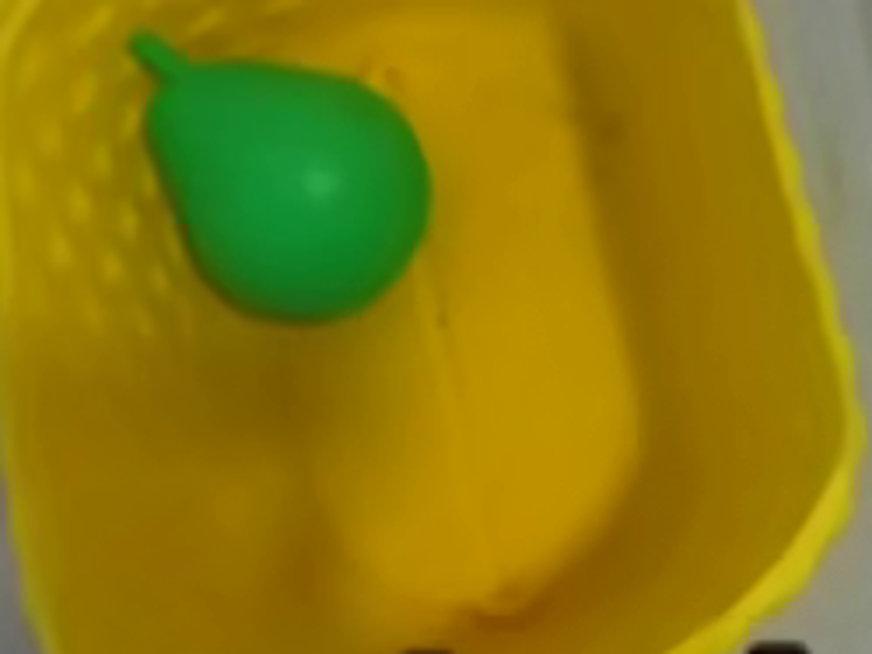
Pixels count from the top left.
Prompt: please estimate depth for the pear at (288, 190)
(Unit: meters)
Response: 0.337 m.

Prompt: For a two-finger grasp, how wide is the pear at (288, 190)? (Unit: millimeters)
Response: 74 mm.

